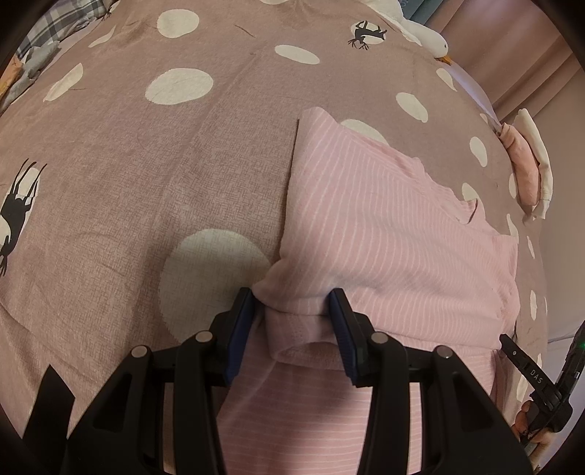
1. Camera distance of the mauve bedspread at pixel (146,175)? Reply in plain English.
About 0.117 metres from the camera.
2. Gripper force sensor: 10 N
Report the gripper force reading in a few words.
The force is 10 N.
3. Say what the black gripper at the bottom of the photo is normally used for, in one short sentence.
It is used for grasping and holding objects.
4. Find the depth of the pink striped garment at pixel (383,226). Reply in plain English.
That's 0.133 metres.
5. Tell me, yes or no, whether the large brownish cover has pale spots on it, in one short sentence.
Yes, it has pale spots on it.
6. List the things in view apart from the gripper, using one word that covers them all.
Fabrics
